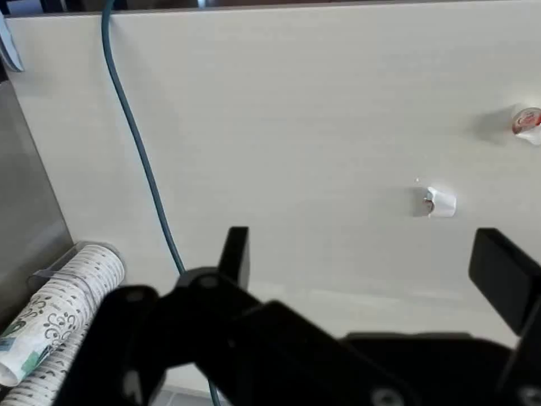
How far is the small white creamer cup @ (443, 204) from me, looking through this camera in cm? The small white creamer cup @ (443, 204) has a depth from the camera of 52.4 cm.
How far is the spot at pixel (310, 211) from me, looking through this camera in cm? The spot at pixel (310, 211) has a depth from the camera of 60.6 cm.
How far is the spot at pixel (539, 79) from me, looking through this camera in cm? The spot at pixel (539, 79) has a depth from the camera of 44.1 cm.
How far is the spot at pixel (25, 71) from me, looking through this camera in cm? The spot at pixel (25, 71) has a depth from the camera of 61.2 cm.
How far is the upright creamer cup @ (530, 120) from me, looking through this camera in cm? The upright creamer cup @ (530, 120) has a depth from the camera of 43.5 cm.
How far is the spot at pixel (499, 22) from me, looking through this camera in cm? The spot at pixel (499, 22) has a depth from the camera of 42.4 cm.
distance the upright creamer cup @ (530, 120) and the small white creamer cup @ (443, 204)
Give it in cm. The estimated distance from the small white creamer cup @ (443, 204) to the upright creamer cup @ (530, 120) is 13.9 cm.
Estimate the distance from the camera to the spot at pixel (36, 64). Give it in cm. The camera sees the spot at pixel (36, 64) at a depth of 60.2 cm.
